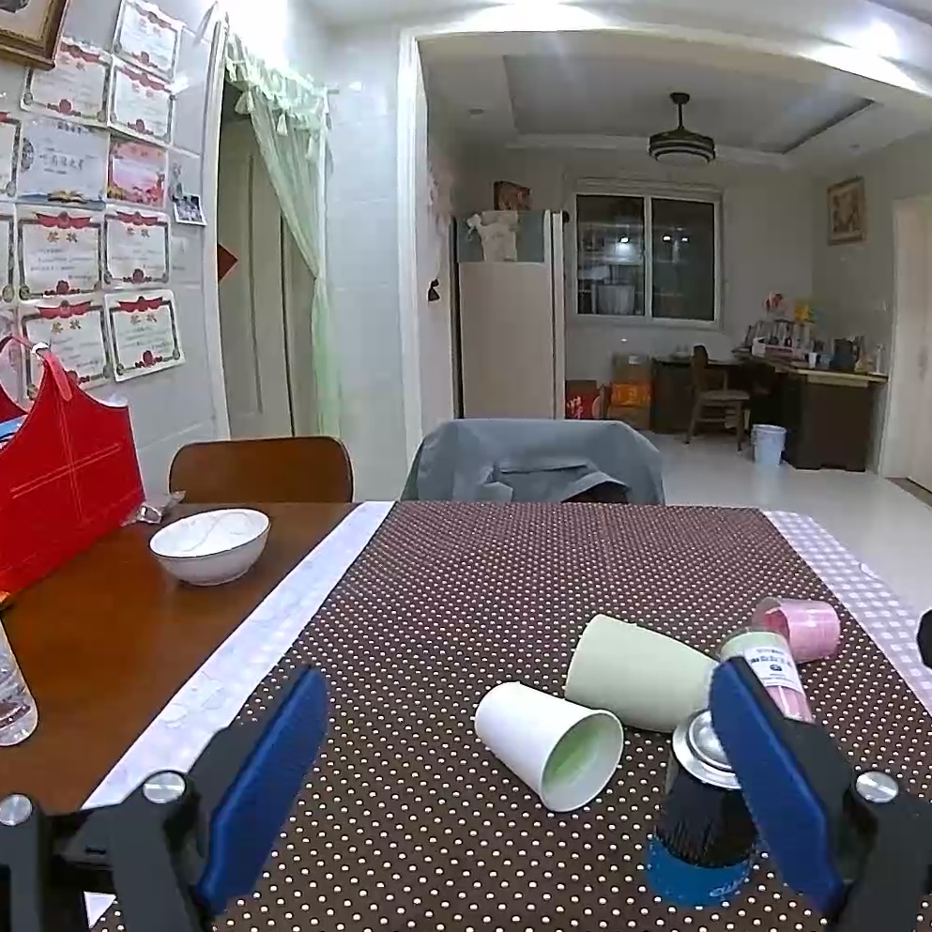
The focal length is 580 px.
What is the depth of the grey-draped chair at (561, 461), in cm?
117.9
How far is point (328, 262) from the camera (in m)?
2.371
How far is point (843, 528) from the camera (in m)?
2.688
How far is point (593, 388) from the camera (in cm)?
468.9
